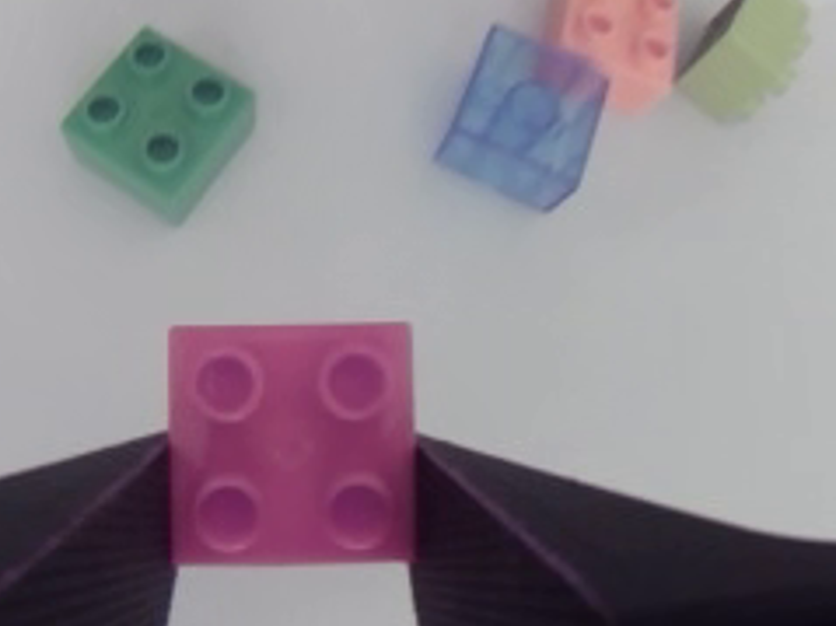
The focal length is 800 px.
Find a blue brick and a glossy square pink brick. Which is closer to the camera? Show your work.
Blue brick: pixel (519, 141), depth: about 17.1 cm
Glossy square pink brick: pixel (292, 393), depth: about 9.7 cm
Compare the depths: 9.7 < 17.1
Closer: glossy square pink brick
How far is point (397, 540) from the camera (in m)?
0.09
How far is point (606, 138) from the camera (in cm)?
19.7
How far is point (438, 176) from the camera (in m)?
0.19
